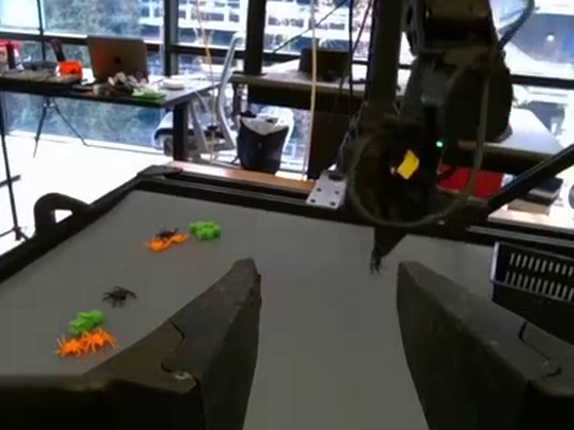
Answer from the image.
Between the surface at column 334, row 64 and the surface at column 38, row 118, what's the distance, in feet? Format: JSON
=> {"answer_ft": 10.4}
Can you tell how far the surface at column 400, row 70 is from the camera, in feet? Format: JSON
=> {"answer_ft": 2.1}
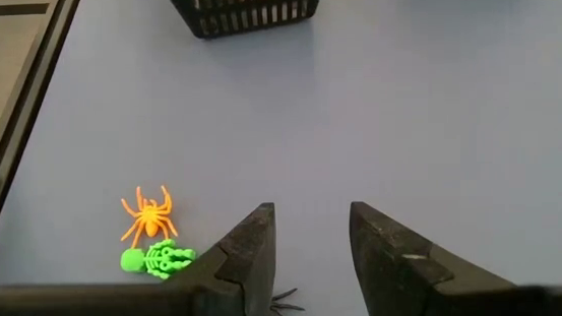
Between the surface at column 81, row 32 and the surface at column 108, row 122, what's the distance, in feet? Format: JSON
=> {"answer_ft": 0.3}
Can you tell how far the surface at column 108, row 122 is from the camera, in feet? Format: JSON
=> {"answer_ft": 0.7}
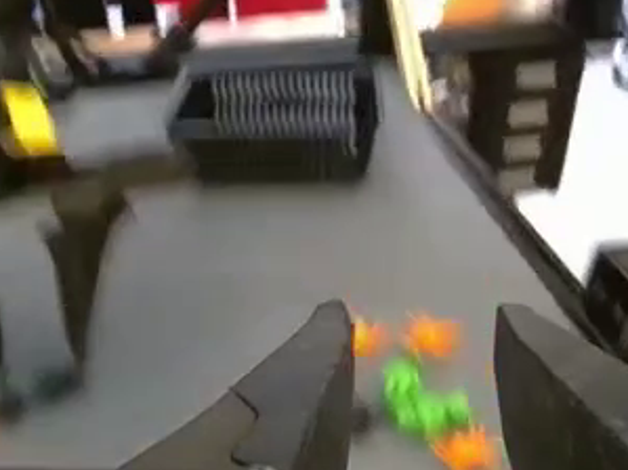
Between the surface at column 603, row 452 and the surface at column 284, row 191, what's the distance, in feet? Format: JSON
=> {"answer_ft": 1.4}
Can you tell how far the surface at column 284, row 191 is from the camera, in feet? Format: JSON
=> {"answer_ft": 1.6}
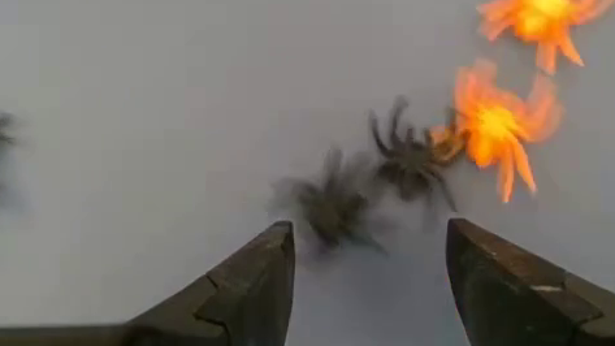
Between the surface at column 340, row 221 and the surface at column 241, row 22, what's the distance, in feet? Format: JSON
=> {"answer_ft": 0.2}
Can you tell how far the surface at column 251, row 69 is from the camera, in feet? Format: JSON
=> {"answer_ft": 0.4}
